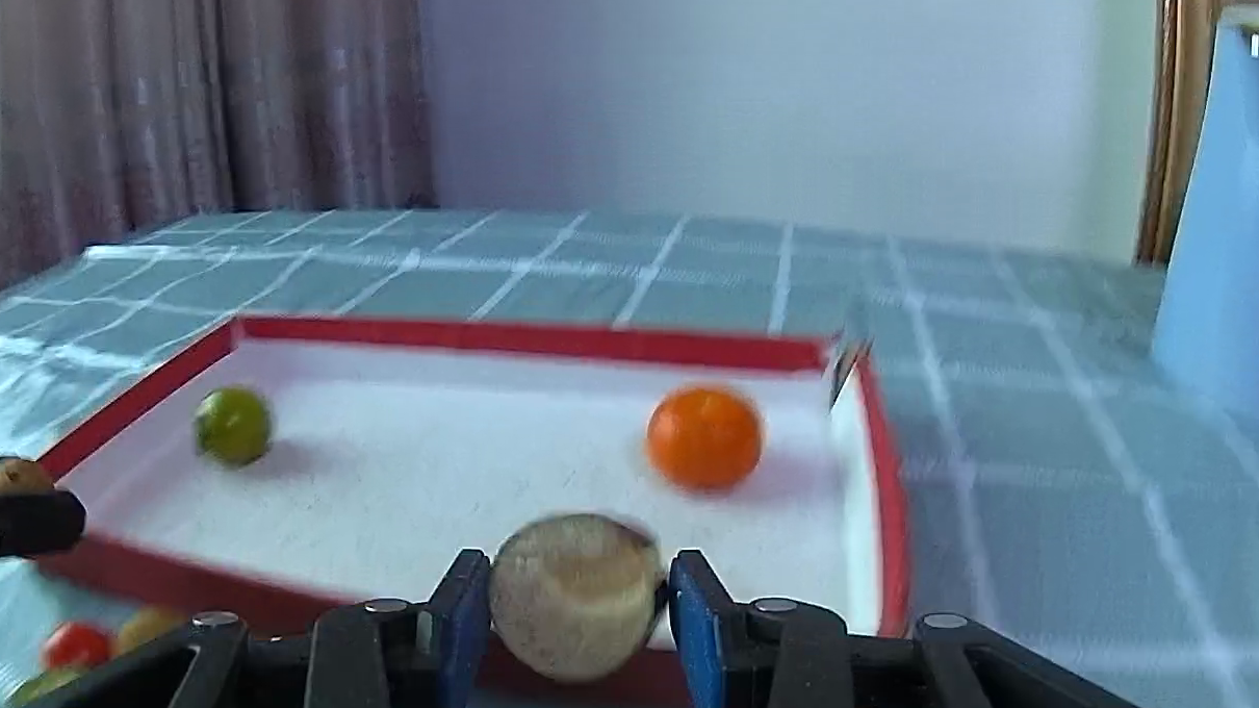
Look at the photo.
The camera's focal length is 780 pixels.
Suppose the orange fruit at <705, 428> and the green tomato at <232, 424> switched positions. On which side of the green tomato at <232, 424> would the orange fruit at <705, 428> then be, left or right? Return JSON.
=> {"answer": "left"}
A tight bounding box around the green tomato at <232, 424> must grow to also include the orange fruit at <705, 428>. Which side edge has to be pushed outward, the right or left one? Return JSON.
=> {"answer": "right"}
